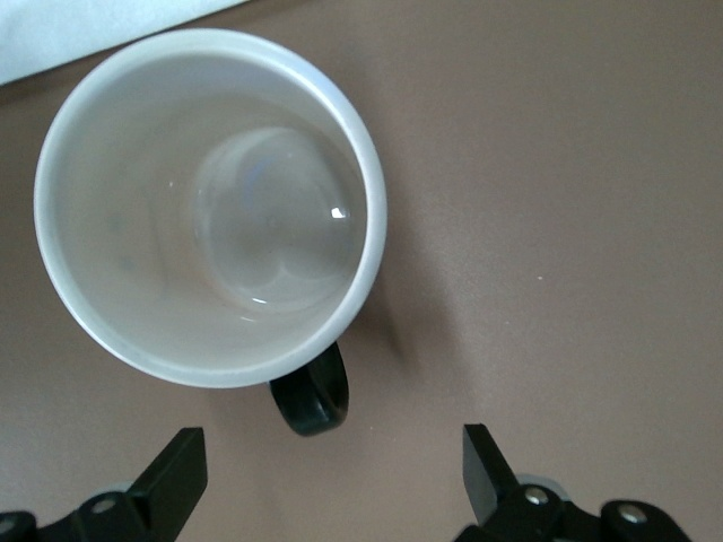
Estimate the real-world distance between the point at <442, 289> and the white mug at <209, 203>. [millimeters] Return JSON.
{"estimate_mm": 114}
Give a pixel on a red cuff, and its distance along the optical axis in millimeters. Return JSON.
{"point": null, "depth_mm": null}
